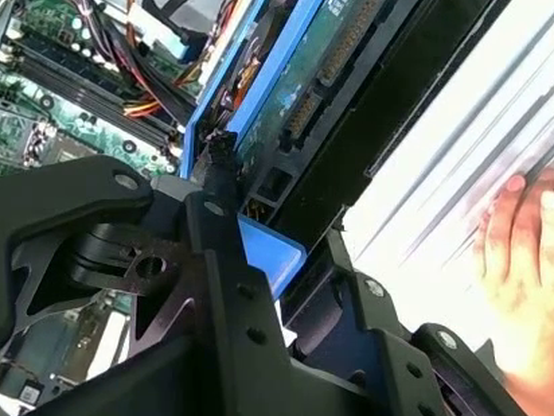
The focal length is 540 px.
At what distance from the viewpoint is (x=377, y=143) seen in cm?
13.1

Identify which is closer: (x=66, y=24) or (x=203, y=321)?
(x=203, y=321)

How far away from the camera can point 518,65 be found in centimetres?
44.3

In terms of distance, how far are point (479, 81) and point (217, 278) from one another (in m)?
0.410

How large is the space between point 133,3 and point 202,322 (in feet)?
1.158

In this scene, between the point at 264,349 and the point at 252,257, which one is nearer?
the point at 264,349

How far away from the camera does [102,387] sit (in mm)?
67

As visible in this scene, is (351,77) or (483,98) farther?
(483,98)

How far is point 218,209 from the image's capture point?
11.7 cm

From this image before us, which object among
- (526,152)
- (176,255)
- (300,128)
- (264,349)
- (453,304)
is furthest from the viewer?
(453,304)

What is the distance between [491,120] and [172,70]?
0.865ft

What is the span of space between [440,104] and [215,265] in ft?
1.304

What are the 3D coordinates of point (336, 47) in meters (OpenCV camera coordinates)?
(0.013, -0.036, 0.124)

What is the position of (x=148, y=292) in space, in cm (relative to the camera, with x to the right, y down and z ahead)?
(-2.7, 1.8, 10.8)

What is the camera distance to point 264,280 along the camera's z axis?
9.7 centimetres

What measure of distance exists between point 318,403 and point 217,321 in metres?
0.021

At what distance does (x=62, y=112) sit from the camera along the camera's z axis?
42.8 cm

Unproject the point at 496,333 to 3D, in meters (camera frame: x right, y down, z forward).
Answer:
(0.208, 0.120, 0.522)

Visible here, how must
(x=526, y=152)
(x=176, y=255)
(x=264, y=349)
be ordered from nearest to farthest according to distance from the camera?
1. (x=264, y=349)
2. (x=176, y=255)
3. (x=526, y=152)

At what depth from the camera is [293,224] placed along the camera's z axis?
0.458 ft

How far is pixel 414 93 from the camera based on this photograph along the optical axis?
0.413 ft

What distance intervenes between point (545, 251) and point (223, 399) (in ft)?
1.452

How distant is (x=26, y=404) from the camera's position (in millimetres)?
373
